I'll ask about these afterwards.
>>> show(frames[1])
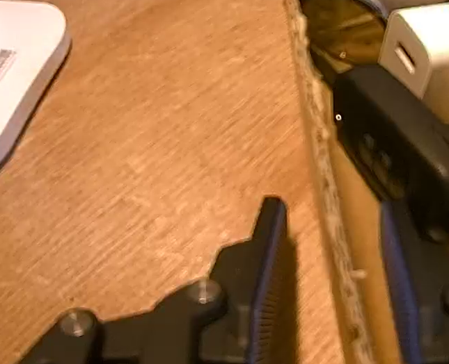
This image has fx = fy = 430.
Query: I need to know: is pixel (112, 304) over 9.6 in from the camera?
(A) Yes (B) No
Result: (B)
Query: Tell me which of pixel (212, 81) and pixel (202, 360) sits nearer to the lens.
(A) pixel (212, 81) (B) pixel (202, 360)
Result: (B)
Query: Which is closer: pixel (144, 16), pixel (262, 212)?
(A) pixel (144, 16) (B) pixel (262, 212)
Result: (B)
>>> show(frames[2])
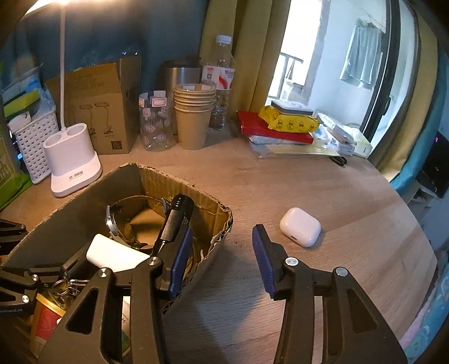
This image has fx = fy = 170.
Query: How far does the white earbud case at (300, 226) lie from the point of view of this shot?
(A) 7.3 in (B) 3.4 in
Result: (A)
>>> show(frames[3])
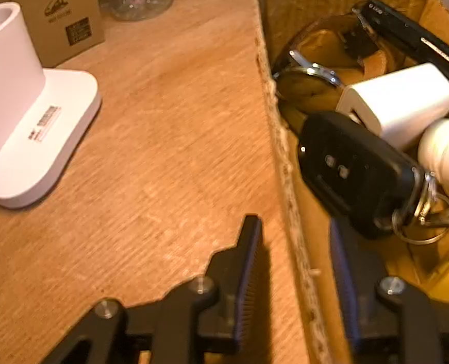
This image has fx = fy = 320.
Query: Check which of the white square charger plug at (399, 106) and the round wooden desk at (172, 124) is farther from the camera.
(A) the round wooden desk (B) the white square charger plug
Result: (A)
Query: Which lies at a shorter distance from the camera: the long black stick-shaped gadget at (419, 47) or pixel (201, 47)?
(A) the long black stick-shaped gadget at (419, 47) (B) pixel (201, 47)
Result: (A)
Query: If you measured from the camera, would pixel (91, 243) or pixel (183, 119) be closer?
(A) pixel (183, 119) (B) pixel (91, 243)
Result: (B)
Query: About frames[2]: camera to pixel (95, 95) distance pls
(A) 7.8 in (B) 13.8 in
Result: (A)
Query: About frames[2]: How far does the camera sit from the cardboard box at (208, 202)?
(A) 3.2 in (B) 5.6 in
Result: (B)
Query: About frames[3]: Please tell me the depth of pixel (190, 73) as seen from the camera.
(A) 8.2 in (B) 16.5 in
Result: (A)
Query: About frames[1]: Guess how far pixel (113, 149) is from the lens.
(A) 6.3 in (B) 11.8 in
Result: (A)
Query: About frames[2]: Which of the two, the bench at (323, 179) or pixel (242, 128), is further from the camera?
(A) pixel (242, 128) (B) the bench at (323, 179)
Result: (A)
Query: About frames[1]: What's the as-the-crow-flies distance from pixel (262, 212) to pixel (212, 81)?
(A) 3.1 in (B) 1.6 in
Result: (A)
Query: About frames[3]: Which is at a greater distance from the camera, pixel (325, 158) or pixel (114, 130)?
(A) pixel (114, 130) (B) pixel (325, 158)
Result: (A)
